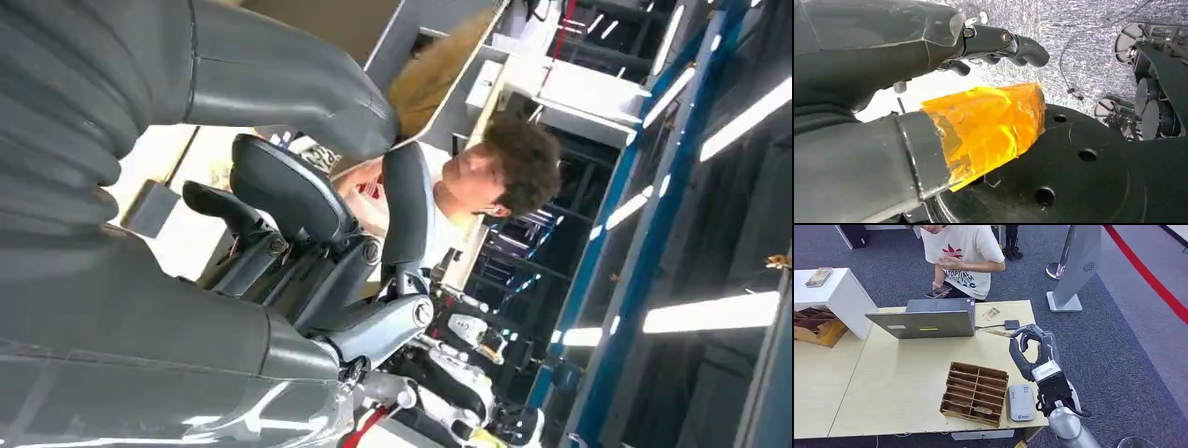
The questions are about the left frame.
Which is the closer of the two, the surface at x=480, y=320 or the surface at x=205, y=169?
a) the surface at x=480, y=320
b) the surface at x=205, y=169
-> b
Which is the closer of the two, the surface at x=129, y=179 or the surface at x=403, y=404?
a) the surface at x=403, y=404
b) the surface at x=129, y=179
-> b
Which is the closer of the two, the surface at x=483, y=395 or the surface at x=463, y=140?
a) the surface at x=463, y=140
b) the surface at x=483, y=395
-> b
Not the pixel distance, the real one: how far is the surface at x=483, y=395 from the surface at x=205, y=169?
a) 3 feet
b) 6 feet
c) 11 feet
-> b
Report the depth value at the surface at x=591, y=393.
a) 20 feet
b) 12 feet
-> b
